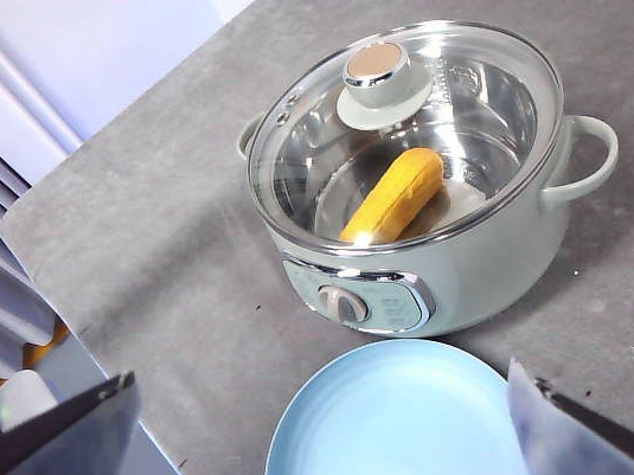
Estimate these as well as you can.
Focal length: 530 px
is the gripper right of the plate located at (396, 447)
Yes or no?
=> no
Tell me how much farther the gripper must advance to line up with the corn. A rough figure will do. Spell it out.
=> thirty-two centimetres
How far away from the viewer does the lid located at (467, 91) sit? A rough figure will do. Spell it out.
=> forty-six centimetres
In the wrist cam view, is the lid located at (467, 91) up or down from where the gripper points, and by how much? A rough figure will do. Spell it out.
=> up six centimetres
Within 4 centimetres, is the end effector aimed at the corn? Yes or no?
=> no
Camera view: the lid located at (467, 91) left or right of the gripper?
=> right
